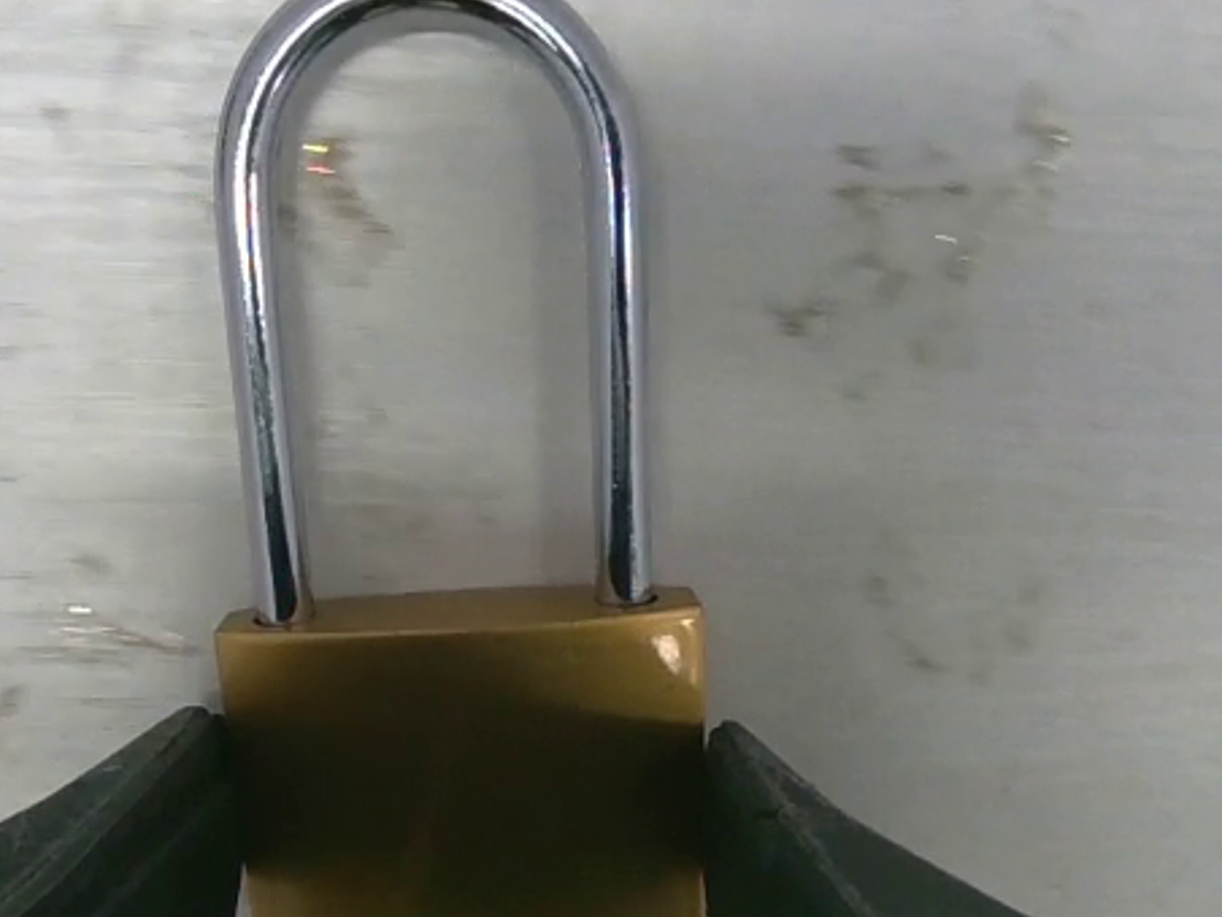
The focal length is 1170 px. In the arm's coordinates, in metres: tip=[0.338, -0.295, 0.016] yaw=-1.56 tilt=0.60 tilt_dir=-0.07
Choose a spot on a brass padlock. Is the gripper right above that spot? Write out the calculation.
Brass padlock: pixel (463, 783)
Spot straight below the gripper: (467, 739)
Gap right in the image ≈ 0.000 m
Gap up in the image ≈ -0.001 m
Image right, in the arm's axes = (cos(yaw), sin(yaw)) = (cos(-1.56), sin(-1.56)) = (0.011, -1.000)
Image up, in the arm's axes = (-sin(yaw), cos(yaw)) = (1.000, 0.011)
Move = gap right · image right + gap up · image up = 0.000 · (0.011, -1.000) + (-0.001) · (1.000, 0.011) = (-0.001, 0.000) m
New position = tip + move = (0.338, -0.295) + (-0.001, 0.000) = (0.337, -0.295) m
Length of the move = √((-0.001)² + 0.000²) = 0.001 m
Lined up (within 0.02 m)? 0.001 < 0.02, so yes
